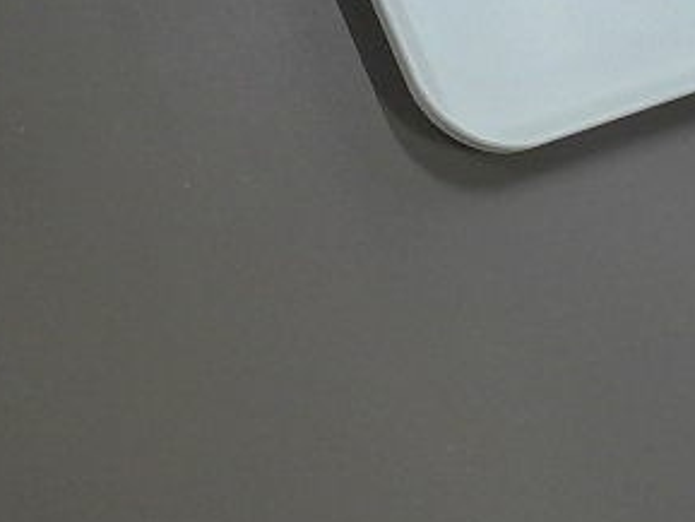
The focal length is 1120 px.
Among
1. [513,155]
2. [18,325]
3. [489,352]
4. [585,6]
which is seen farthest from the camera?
[585,6]

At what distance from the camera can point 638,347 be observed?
1.273 feet

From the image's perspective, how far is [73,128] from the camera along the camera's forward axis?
1.126 feet

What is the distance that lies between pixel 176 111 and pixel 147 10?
0.035 meters

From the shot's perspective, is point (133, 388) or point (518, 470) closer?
point (133, 388)

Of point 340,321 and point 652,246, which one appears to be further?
point 652,246

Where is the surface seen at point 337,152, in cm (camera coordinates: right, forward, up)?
(-0.3, 37.0, 3.6)

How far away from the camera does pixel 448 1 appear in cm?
39.9

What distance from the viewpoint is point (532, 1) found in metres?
0.411

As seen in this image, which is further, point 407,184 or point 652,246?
point 652,246

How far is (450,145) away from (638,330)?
0.091m

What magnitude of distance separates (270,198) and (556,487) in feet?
0.432

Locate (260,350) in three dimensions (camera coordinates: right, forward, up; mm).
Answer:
(-27, 343, -27)

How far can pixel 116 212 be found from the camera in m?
0.340

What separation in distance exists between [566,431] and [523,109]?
0.113 meters

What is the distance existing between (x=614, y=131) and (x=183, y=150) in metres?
0.158

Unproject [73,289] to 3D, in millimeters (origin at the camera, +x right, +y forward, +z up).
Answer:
(-81, 329, -9)

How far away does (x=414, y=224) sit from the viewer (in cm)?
37.2

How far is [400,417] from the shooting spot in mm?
352

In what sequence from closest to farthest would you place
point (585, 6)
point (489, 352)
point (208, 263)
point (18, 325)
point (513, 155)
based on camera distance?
point (18, 325), point (208, 263), point (489, 352), point (513, 155), point (585, 6)

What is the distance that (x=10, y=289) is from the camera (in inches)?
12.74

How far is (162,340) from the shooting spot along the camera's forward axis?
1.096 feet

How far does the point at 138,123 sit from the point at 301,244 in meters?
0.064
